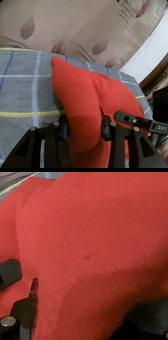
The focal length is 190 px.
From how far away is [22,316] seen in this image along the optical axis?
8.1 cm

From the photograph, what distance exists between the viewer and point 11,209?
0.483ft

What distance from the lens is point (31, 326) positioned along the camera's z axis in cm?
7.6

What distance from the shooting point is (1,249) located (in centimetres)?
14.4

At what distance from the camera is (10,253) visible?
14.2 cm

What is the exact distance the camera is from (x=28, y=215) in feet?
0.42

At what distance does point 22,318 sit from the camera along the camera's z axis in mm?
80

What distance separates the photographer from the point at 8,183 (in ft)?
1.43
